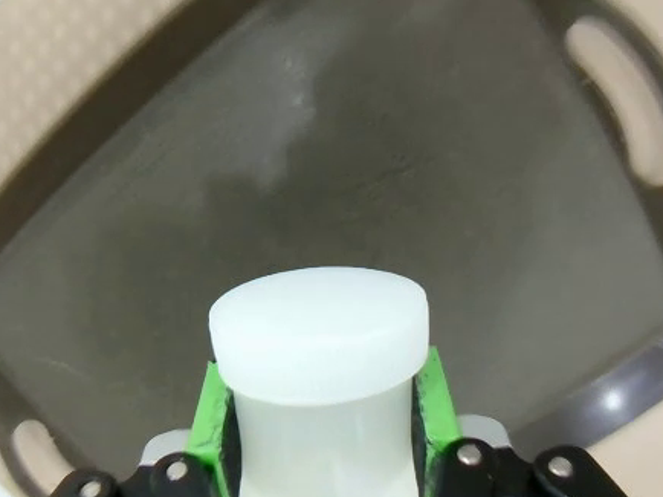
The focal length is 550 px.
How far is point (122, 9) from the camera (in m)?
0.228
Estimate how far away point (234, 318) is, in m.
0.122
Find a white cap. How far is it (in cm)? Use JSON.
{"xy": [327, 335], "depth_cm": 11.1}
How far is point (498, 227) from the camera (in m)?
0.249
